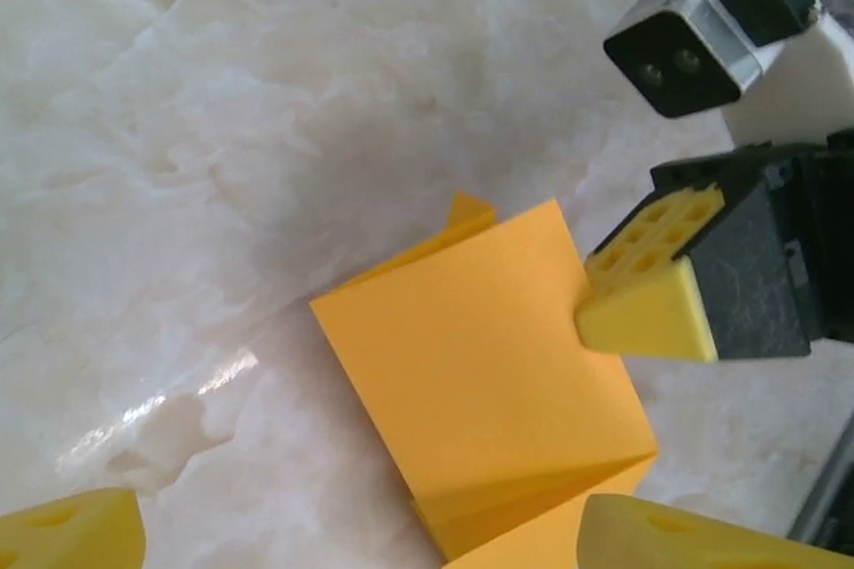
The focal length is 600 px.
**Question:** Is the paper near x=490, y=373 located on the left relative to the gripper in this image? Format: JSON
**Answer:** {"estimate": false}

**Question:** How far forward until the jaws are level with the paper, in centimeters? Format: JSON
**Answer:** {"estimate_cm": 9.9}

